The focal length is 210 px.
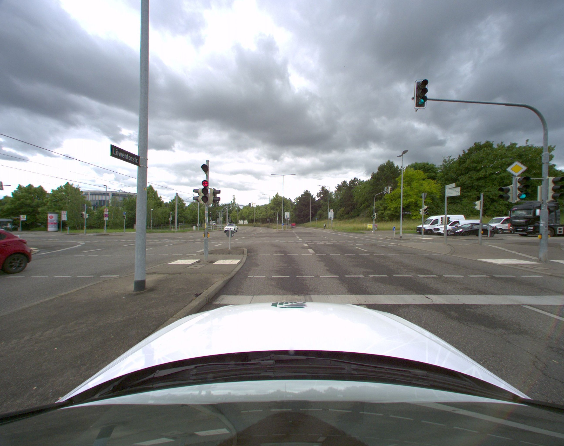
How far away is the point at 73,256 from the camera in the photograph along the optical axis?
33.4ft

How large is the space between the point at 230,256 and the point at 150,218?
51.6 meters

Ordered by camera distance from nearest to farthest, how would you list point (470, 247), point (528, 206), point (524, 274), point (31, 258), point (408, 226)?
point (524, 274)
point (31, 258)
point (470, 247)
point (528, 206)
point (408, 226)

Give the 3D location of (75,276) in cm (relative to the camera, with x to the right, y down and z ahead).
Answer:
(-615, 159, 616)

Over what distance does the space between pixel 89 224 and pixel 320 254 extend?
67.9 metres

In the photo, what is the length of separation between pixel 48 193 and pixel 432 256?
8588 centimetres

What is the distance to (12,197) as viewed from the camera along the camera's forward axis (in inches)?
1989

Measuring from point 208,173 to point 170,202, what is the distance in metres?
70.6

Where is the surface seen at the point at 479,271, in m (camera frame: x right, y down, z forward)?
(5.88, 1.50, 6.41)

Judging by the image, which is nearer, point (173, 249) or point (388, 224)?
point (173, 249)

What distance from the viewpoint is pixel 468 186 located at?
4410 centimetres

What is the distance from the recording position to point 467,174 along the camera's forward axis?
4504 centimetres

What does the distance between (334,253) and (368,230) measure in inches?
1191

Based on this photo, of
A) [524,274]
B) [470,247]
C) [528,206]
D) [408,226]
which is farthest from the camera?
[408,226]

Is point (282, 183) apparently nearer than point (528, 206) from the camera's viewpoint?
No

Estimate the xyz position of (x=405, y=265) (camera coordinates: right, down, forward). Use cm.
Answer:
(415, 149, 733)

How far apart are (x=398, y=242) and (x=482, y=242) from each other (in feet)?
18.9

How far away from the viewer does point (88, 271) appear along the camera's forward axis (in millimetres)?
6897

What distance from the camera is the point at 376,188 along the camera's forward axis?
176 feet

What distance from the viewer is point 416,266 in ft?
23.5

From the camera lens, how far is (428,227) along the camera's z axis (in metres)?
28.6

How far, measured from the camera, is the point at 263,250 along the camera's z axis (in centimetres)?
1161
